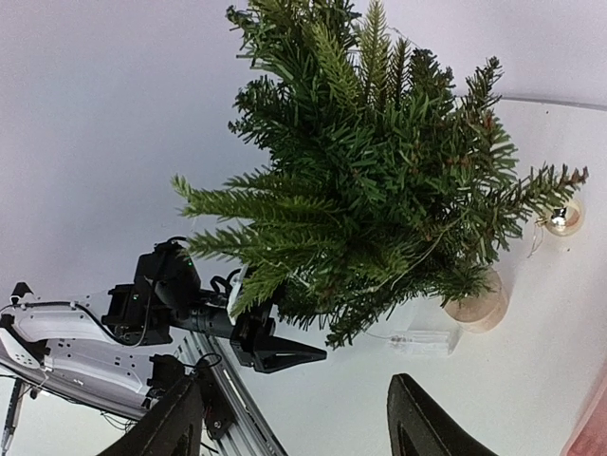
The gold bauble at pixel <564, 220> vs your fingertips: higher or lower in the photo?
higher
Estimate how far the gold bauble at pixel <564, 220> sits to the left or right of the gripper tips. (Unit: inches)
right 12.4 in
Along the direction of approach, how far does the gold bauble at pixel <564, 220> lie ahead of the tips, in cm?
20.0 cm
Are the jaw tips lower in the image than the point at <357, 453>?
no
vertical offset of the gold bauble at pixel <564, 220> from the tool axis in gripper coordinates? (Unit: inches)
down 1.3 in
